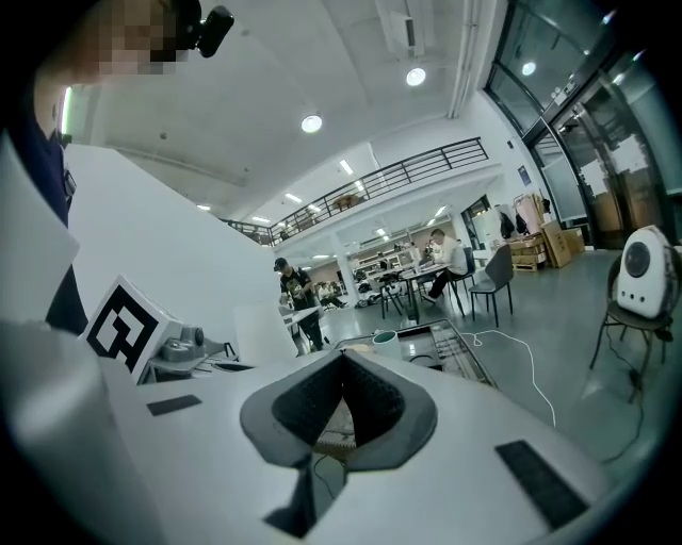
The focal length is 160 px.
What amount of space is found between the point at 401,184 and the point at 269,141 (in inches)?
165.91

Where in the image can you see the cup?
(384, 339)

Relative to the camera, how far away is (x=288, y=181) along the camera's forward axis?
5577 mm

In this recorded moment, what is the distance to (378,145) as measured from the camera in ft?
14.67

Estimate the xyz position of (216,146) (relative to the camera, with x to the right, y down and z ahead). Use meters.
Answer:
(-3.772, -3.808, 3.399)

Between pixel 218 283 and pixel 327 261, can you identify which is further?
pixel 327 261

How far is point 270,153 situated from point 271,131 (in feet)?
2.68

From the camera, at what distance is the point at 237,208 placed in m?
6.23

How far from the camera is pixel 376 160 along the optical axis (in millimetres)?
4577

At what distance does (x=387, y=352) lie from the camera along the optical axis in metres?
0.45

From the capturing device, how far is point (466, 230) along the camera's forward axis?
6784 millimetres

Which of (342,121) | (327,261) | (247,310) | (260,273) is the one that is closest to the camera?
(247,310)

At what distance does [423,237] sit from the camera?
7.29 meters

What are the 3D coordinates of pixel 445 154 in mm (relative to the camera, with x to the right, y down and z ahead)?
(3064, -3450, 3636)

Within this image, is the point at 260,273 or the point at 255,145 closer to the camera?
the point at 260,273

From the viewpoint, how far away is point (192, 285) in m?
1.69

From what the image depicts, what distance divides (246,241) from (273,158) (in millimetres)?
3519

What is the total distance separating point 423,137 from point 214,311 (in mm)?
6735
